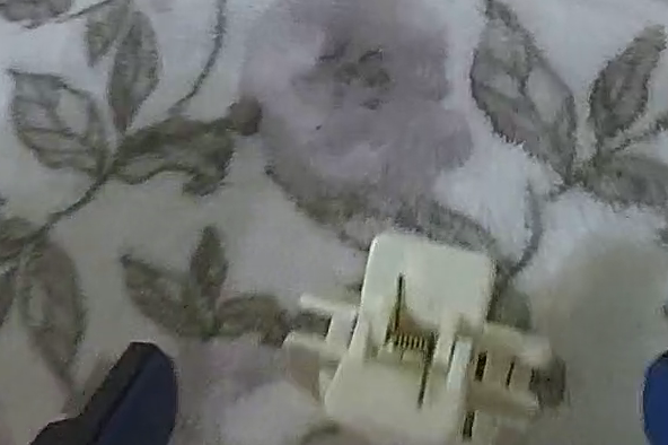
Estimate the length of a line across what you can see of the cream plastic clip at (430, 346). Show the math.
Real span ≈ 3.5 cm
Edge pixels: (330, 418), (494, 302)
Span in pixels = sqrt((494 - 330)^2 + (418 - 302)^2) = 201 px
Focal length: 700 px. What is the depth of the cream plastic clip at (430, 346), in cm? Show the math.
Distance = focal length * real span / span in pixels = 700 * 3.5 / 201 = 12.2 cm
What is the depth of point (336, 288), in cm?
16.8
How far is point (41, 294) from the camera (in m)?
0.17
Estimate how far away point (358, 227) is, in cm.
17.5
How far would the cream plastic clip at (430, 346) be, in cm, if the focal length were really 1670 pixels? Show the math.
Distance = focal length * real span / span in pixels = 1670 * 3.5 / 201 = 29.1 cm
